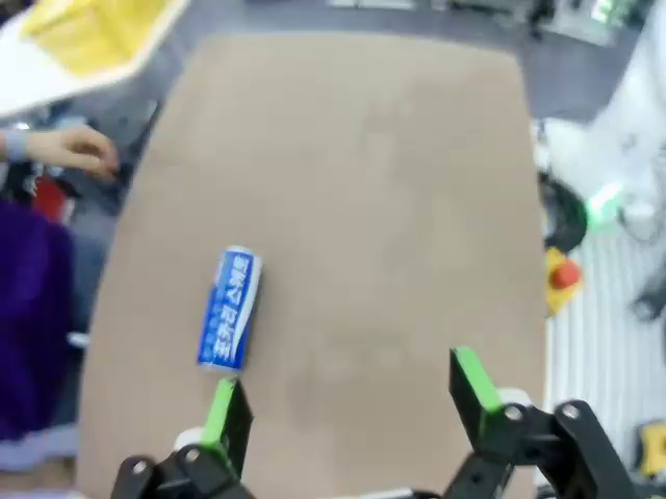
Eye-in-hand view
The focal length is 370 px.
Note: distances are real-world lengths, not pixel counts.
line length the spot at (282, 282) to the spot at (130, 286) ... 224 mm.
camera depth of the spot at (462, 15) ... 1856 mm.
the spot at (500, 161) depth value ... 508 mm.
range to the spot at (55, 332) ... 469 mm.
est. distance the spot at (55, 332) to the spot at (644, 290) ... 1002 mm.
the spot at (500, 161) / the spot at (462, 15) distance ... 2011 mm.
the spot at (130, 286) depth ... 475 mm.
